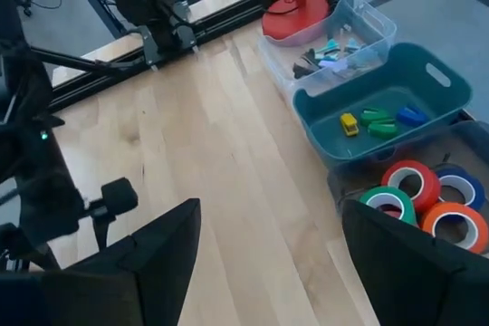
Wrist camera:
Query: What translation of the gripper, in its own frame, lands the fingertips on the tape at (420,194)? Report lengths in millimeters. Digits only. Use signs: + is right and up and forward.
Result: 193, -102, 215
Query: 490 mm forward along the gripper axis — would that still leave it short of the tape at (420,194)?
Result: No.
